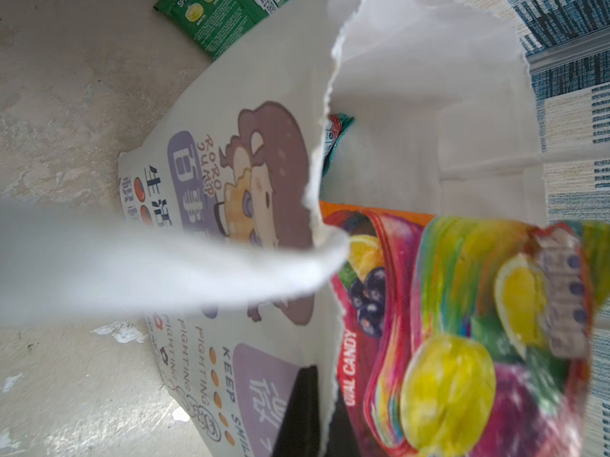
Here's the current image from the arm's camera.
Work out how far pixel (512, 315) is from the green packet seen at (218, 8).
33.5 cm.

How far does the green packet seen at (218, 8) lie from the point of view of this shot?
29.1 cm.

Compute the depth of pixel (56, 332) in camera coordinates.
25.0 cm.

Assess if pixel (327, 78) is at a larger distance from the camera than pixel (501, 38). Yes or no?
No.

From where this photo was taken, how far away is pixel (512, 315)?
11.2 cm.

